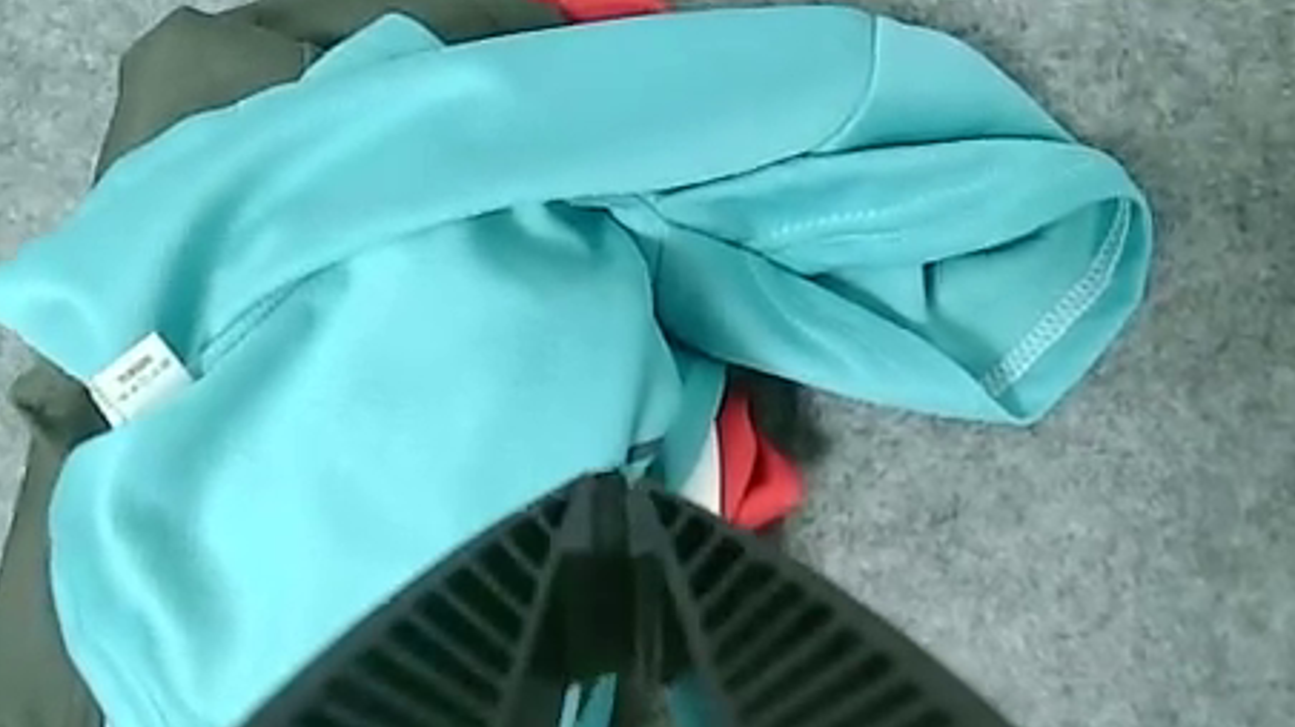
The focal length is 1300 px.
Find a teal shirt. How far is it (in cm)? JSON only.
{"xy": [445, 281], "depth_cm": 23.9}
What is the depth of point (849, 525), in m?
0.297
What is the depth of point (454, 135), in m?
0.254
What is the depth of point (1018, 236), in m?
0.289
